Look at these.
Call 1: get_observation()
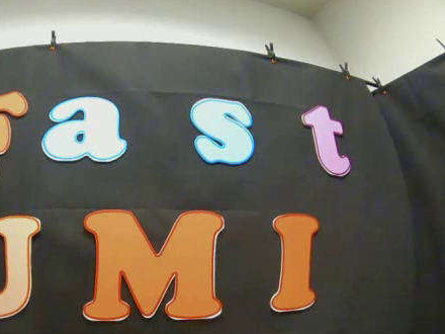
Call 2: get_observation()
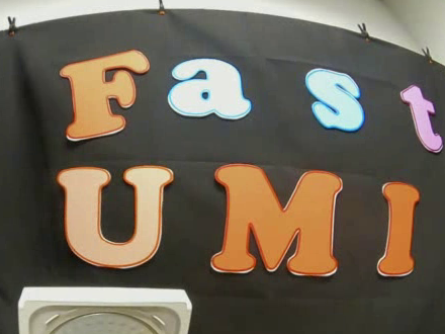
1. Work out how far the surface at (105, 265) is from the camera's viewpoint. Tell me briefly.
Depth: 0.831 metres.
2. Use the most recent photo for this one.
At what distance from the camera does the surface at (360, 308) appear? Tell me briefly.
Around 0.865 metres.
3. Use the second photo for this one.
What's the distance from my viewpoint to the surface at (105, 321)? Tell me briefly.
Roughly 0.364 metres.
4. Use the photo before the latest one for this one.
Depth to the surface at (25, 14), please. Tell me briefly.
I'd estimate 1.061 metres.
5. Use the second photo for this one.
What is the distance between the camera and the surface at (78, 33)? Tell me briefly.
Around 1.021 metres.
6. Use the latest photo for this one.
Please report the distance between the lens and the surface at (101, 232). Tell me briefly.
It's 0.852 metres away.
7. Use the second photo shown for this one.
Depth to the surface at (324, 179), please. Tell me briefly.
Approximately 0.938 metres.
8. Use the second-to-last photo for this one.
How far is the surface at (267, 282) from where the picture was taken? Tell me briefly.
Roughly 0.875 metres.
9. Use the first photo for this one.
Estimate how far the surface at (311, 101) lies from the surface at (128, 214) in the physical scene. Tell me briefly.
Just about 0.848 metres.
